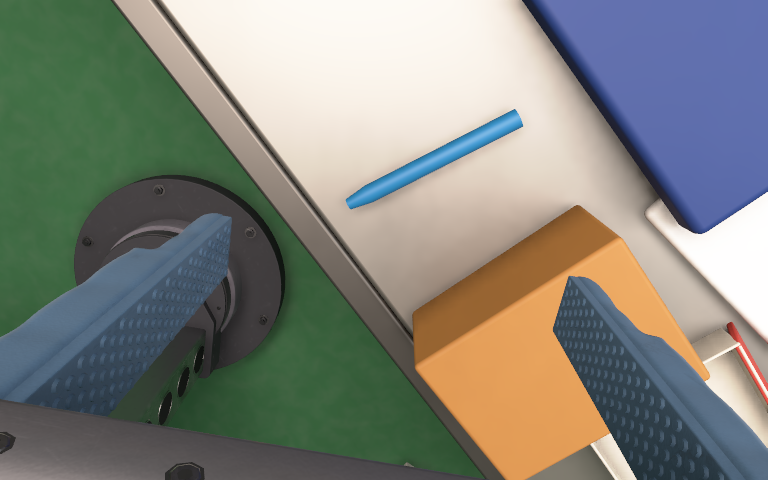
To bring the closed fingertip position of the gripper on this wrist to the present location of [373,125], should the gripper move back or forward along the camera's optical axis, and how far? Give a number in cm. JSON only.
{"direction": "forward", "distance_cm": 24.8}

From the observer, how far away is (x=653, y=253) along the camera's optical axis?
48.4 centimetres

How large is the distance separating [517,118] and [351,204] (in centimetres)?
15.4

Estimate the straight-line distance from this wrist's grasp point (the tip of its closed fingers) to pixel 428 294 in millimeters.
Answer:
299

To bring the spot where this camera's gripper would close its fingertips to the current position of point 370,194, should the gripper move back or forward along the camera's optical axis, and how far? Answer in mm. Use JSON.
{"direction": "forward", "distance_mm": 251}

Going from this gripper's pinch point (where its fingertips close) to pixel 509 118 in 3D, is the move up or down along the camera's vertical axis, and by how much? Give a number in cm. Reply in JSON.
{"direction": "up", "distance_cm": 11.2}

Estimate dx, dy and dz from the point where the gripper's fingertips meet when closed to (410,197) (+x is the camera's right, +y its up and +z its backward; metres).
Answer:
(0.019, 0.051, -0.267)

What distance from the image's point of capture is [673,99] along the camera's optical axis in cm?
39.9

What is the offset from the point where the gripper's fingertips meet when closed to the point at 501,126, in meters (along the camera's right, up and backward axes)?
(0.091, 0.105, -0.230)

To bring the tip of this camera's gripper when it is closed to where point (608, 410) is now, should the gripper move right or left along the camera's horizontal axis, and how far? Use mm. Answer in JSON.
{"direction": "right", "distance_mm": 60}

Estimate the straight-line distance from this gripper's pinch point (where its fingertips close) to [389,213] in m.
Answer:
0.27

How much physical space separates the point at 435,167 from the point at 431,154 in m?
0.01

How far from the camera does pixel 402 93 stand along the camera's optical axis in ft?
1.47

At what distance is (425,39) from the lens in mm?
434

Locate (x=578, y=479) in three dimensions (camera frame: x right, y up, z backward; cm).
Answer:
(20.2, -24.9, -56.1)

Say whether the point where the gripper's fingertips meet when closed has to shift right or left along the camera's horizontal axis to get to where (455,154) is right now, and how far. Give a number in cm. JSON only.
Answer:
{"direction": "right", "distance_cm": 5.4}

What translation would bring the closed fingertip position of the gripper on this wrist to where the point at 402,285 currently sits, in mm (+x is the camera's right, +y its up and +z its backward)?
(13, -29, -292)

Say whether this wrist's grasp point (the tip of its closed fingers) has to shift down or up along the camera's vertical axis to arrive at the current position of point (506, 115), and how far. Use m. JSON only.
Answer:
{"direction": "up", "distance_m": 0.115}

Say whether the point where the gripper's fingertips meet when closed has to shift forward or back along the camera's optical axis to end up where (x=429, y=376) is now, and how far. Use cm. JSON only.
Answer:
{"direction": "forward", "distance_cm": 20.7}
